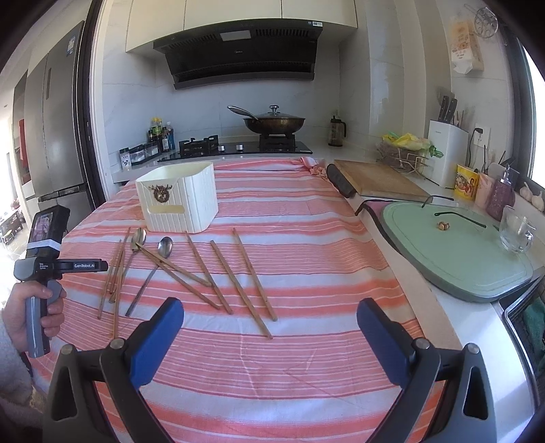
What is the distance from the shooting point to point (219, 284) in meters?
0.301

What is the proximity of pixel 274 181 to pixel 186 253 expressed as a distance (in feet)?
1.457

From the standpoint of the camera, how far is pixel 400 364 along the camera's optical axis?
5.7 centimetres

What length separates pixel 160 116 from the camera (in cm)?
122.9

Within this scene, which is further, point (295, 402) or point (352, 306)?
point (352, 306)

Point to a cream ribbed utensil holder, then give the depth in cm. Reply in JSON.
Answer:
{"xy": [179, 198], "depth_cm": 38.9}

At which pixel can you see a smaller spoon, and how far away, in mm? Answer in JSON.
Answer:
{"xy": [165, 248], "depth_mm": 357}

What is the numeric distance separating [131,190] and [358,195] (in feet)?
2.771

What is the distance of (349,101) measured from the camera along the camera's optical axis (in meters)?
1.024

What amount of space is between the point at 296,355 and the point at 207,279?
0.598 feet

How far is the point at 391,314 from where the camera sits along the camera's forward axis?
0.751 ft

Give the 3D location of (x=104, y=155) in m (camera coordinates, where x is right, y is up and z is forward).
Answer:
(-0.835, 0.351, 0.764)

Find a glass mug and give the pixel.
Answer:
[516, 231]

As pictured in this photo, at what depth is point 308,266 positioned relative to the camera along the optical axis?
0.333 meters

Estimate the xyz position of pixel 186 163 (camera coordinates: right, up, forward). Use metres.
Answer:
(-0.215, 0.148, 0.485)

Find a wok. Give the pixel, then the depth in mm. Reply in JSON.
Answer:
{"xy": [273, 122], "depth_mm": 929}

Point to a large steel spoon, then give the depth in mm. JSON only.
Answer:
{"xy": [138, 239], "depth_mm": 384}

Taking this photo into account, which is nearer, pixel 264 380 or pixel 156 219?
pixel 264 380

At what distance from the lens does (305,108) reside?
1240 mm

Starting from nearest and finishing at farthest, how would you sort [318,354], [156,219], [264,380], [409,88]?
[264,380]
[318,354]
[156,219]
[409,88]

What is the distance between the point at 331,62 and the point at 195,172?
4.137ft

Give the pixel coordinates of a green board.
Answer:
[454,245]

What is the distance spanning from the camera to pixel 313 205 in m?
0.527
